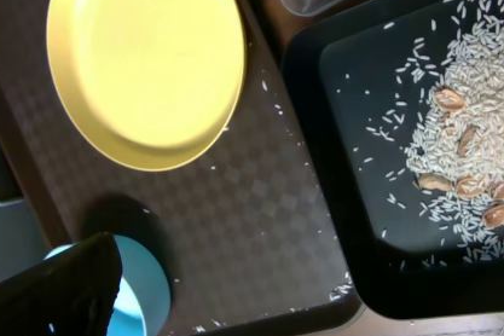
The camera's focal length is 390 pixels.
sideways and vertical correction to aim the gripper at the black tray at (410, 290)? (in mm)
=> Right by 68 millimetres, down by 139 millimetres
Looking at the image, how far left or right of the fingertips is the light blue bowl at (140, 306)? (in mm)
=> Left by 131 millimetres
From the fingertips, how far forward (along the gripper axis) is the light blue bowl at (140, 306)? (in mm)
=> ~143 millimetres
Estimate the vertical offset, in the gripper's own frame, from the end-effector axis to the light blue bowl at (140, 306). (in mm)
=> Down by 182 millimetres
